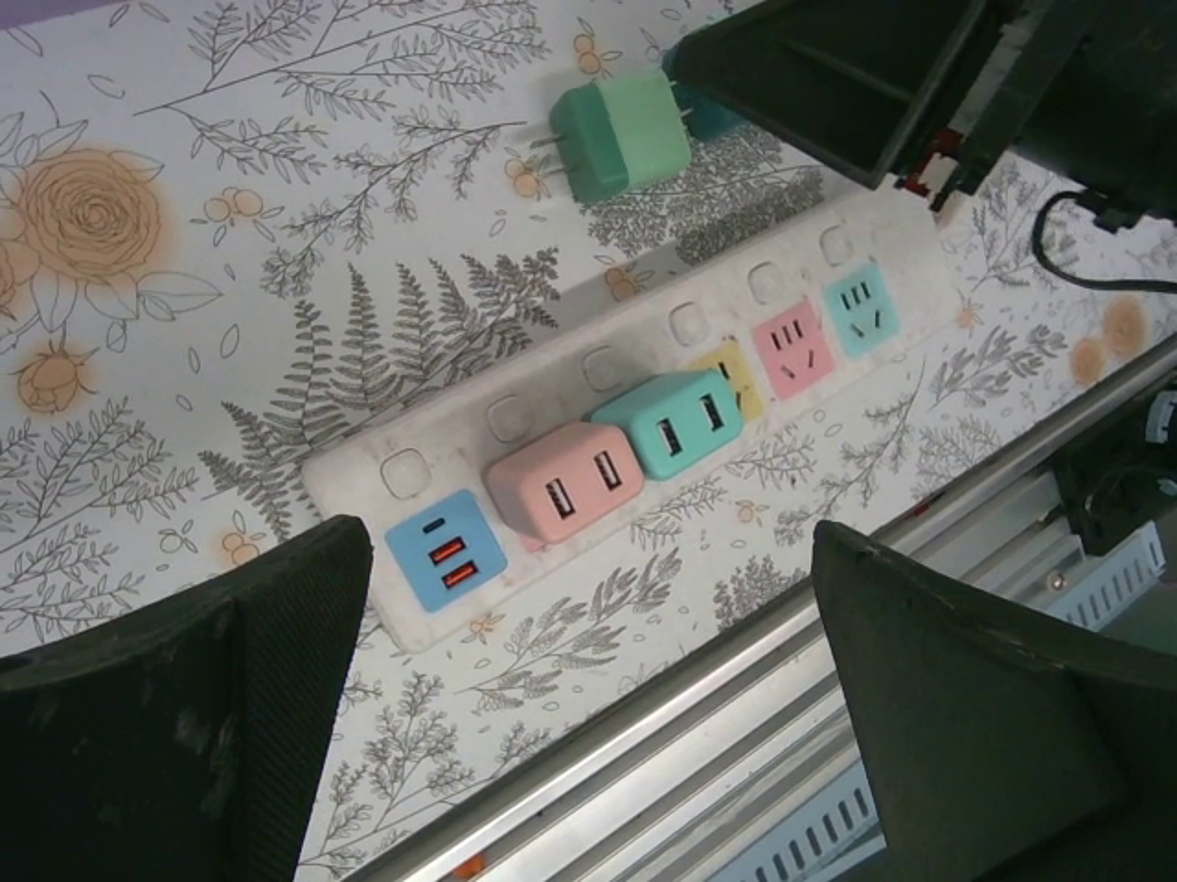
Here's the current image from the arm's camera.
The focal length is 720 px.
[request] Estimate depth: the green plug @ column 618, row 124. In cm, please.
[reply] about 28 centimeters
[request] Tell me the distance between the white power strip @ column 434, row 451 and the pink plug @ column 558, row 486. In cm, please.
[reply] about 5 centimeters
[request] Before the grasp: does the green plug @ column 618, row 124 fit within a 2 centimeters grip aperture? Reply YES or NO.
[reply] NO
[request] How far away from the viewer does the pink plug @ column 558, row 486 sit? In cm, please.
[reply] about 22 centimeters
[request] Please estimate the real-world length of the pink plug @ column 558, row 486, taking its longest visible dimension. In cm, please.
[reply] about 5 centimeters
